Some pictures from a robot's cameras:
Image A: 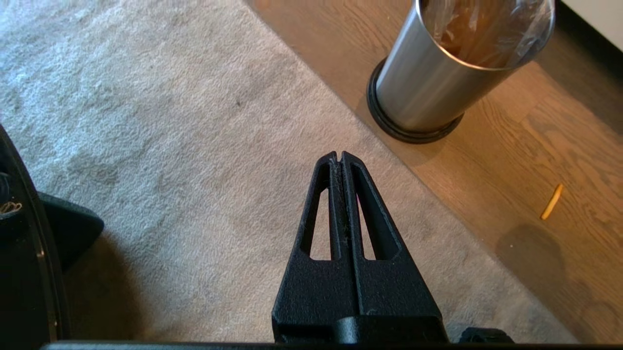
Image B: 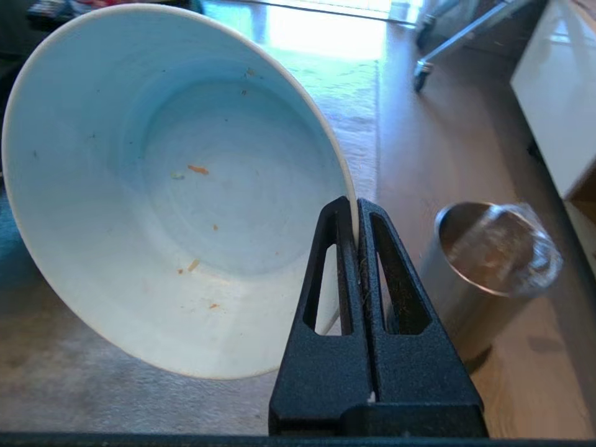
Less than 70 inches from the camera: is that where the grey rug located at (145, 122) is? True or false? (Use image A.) true
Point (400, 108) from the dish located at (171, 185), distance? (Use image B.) It comes to 53.1 inches.
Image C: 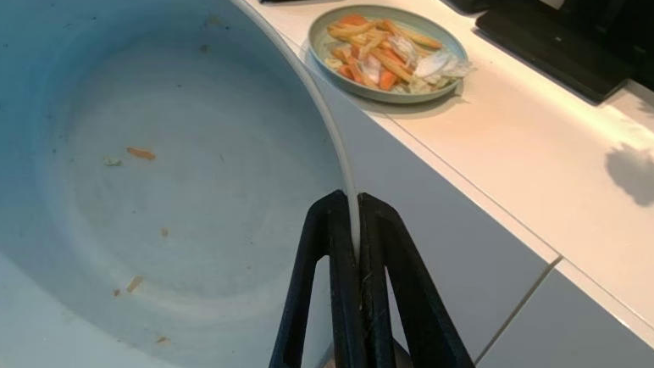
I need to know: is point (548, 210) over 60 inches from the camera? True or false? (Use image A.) false
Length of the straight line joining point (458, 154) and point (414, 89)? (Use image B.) Somewhere around 14.3 inches.
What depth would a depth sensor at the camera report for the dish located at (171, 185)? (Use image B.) It's about 7.0 inches away.
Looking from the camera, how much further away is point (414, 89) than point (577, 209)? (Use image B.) That's about 20.2 inches.
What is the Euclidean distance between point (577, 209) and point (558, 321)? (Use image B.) I get 11.7 inches.
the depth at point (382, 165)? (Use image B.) It's 47.4 inches away.
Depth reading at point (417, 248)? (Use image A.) The depth is 26.6 inches.
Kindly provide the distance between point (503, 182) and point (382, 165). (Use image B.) 14.8 inches
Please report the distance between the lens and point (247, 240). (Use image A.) Somewhere near 26.5 inches.
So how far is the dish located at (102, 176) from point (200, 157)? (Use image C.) I'd say 1.2 inches.
